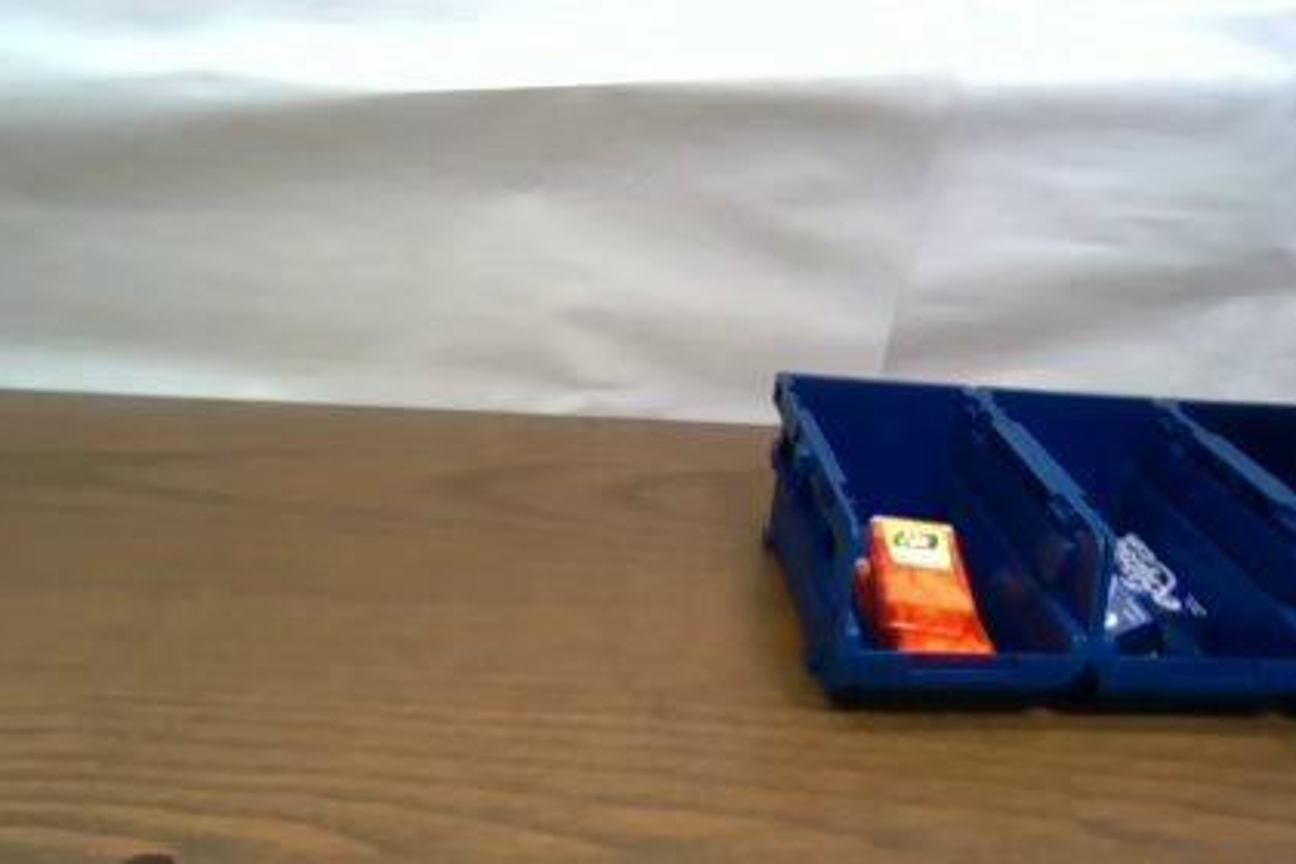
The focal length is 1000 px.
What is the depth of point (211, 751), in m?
0.35
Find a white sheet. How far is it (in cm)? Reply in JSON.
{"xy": [584, 205], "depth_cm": 55.5}
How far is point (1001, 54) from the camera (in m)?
0.53
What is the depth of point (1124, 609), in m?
0.42
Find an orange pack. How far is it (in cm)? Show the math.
Location: (911, 587)
Edges: (856, 584), (967, 584)
Span in the image = 967 - 856 = 111 px
Real span ~ 4.4 cm
Distance from the camera = focal length * real span / span in the image = 1000 * 4.4 / 111 = 39.6 cm
